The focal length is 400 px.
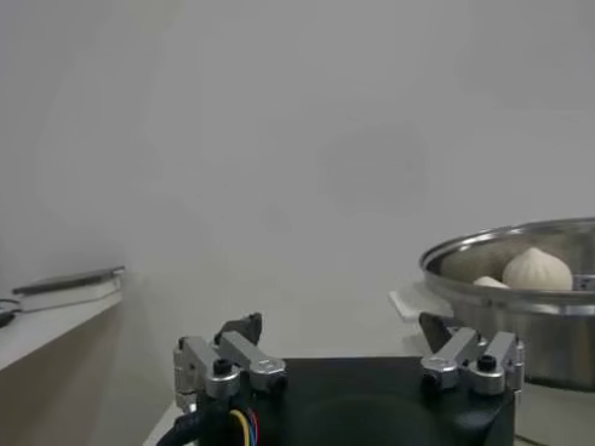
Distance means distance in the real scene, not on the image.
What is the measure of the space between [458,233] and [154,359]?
549 mm

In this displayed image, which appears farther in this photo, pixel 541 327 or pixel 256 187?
pixel 256 187

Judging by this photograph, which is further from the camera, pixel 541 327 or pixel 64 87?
pixel 64 87

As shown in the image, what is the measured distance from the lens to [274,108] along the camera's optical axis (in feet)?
2.103

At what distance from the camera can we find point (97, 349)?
2.234 feet

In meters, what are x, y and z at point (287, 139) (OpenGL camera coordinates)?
(-0.015, 0.133, -0.643)

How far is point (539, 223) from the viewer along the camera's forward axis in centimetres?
46.8

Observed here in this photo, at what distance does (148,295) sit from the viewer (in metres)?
0.671

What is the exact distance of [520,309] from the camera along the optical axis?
0.892 feet

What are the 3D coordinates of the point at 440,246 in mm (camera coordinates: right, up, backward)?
(162, -27, -442)

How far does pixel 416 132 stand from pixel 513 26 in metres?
0.226

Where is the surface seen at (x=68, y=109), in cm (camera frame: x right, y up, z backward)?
(-36.6, 18.1, -65.8)

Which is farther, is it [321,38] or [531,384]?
[321,38]

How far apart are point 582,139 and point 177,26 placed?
67.6 centimetres

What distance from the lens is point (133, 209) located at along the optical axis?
66.3cm

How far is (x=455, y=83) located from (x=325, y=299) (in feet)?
1.340

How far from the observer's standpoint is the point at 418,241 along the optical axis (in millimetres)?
645

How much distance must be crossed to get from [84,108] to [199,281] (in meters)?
0.333

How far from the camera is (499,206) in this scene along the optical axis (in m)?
0.634

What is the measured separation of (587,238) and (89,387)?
775 millimetres

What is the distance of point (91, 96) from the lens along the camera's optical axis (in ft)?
2.147
